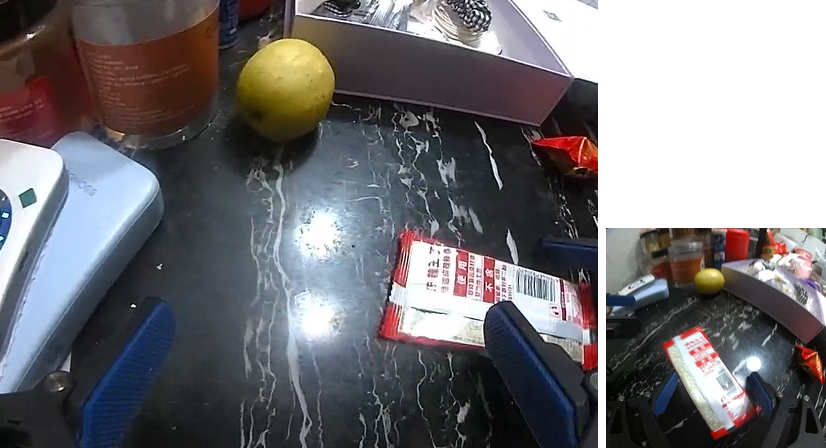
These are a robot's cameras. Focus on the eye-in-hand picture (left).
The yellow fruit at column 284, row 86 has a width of 53 millimeters.
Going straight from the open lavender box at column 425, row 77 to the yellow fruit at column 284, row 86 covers 114 millimeters.
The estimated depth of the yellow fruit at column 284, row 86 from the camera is 186 millimeters.
